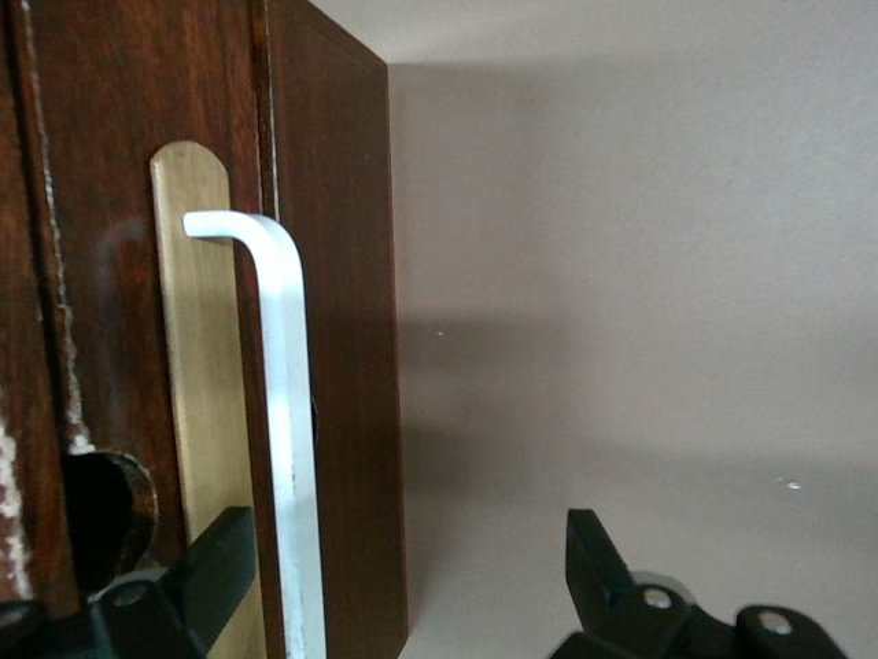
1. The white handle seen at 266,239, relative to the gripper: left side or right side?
left
